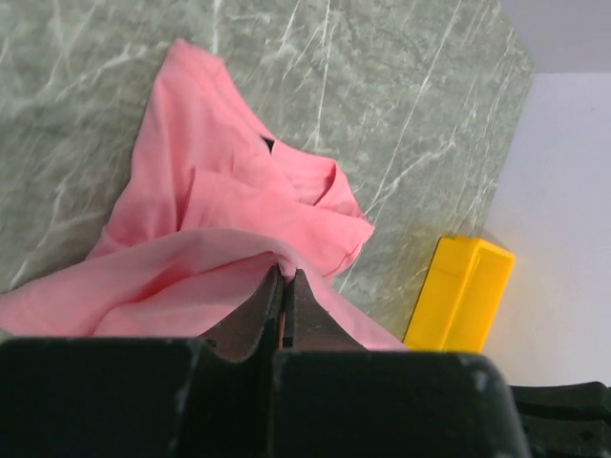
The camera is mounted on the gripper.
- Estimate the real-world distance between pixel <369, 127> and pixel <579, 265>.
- That's roughly 51.5 cm.
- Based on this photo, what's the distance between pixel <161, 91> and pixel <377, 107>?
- Estimated: 22.8 cm.
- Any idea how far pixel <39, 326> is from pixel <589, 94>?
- Straight line: 83.2 cm.
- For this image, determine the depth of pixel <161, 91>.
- Pixel <161, 91> sits about 21.8 cm away.
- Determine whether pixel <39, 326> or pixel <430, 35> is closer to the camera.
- That would be pixel <39, 326>.
